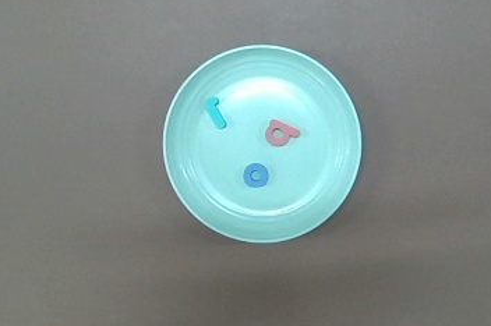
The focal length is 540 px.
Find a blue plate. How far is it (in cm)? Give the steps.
Pixel: (261, 127)
Edge pixels: (163, 144), (360, 144)
Size in pixels = 360 - 163 = 197 px
True size ≈ 19.5 cm
Distance from the camera = focal length × true size / size in pixels = 540 × 19.5 / 197 = 53.5 cm
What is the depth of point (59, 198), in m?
0.572
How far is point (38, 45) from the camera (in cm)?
55.9
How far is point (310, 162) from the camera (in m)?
0.553
